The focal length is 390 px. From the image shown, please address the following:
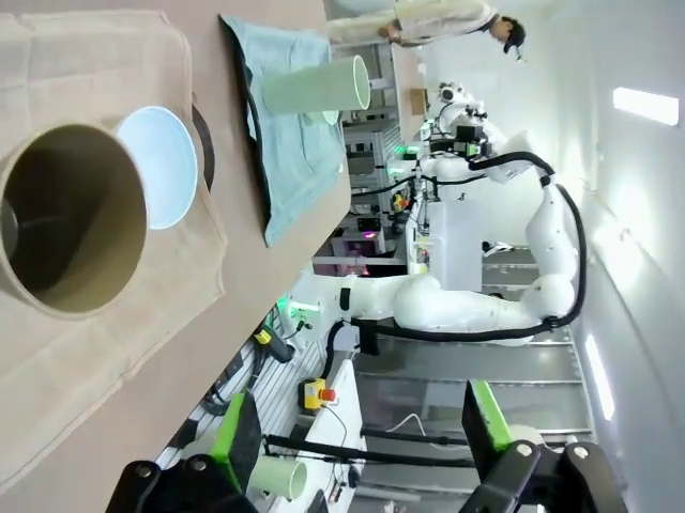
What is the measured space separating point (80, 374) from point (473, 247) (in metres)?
2.486

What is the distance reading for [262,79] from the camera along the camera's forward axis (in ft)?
1.913

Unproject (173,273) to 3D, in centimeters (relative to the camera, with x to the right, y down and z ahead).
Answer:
(-18.6, 1.2, 40.5)

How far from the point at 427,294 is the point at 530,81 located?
4149 millimetres

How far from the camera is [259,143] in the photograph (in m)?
0.550

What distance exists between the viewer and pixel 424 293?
2.956ft

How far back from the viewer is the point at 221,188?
20.07 inches

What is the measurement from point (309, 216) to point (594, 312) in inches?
144.70

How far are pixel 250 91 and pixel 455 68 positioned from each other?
437.6 centimetres

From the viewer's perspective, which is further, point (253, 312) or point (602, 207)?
point (602, 207)

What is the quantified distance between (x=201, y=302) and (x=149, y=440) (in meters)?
0.187

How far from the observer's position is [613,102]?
8.948ft

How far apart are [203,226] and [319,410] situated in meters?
0.833

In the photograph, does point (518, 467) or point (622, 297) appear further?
point (622, 297)

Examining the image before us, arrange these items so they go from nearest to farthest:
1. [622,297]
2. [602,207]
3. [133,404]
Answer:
1. [133,404]
2. [622,297]
3. [602,207]

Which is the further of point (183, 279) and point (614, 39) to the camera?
point (614, 39)

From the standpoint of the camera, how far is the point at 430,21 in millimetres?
2046

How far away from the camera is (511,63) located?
377.2 cm

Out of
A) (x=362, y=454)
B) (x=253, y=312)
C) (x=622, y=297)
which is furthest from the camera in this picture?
(x=622, y=297)

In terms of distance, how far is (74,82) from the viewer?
261 millimetres

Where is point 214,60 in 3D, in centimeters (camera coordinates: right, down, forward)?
(-17.5, -28.1, 46.9)

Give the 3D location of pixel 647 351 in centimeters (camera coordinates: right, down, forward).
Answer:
(239.7, 69.5, 230.1)

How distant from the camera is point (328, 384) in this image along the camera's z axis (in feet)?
3.955
